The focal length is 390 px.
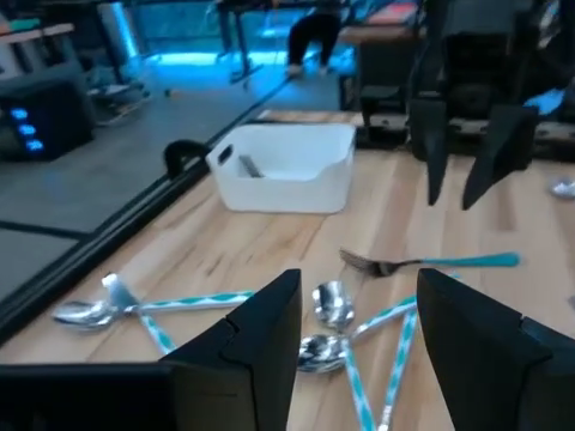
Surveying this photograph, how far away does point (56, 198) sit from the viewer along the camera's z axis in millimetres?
2535

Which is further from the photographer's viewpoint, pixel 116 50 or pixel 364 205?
pixel 116 50

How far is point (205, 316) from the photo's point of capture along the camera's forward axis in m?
0.407

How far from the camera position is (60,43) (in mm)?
3304

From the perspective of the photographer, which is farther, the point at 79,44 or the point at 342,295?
the point at 79,44

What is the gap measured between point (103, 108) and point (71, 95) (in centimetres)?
63.5

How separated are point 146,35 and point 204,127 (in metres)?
2.333

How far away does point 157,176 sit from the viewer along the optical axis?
102.74 inches

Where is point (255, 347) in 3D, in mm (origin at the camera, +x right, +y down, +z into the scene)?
(-5, 22, 64)

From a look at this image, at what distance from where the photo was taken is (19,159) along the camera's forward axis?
123.77 inches

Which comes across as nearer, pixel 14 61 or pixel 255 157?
pixel 255 157

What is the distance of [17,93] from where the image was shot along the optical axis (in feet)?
9.316

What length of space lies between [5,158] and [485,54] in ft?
12.141

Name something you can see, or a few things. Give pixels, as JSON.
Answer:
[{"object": "fork", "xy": [417, 262]}]

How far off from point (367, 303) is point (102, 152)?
10.266 ft

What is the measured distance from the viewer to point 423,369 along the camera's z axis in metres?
0.318

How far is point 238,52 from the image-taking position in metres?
4.542

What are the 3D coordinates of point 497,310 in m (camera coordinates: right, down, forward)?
(0.042, 0.019, 0.074)
